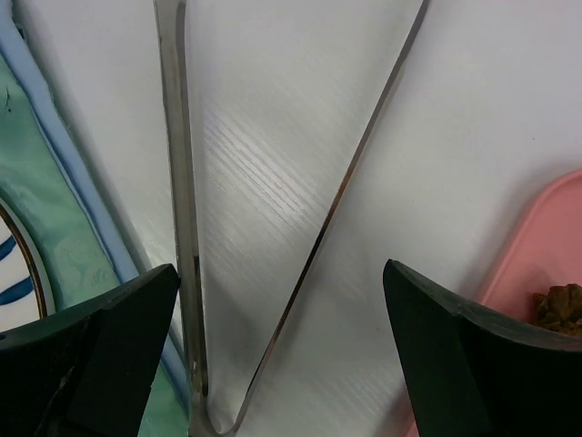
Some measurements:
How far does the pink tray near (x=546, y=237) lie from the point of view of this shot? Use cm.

Close to 15.8 centimetres.

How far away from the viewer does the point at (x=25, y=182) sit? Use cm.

Maybe 17.2 centimetres.

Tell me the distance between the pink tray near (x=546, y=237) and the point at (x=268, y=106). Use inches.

About 5.5 inches, straight-line.

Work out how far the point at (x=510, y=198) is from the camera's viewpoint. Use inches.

It's 6.4 inches away.

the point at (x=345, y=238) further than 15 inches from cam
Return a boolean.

False

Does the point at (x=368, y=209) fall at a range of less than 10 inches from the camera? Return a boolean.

True

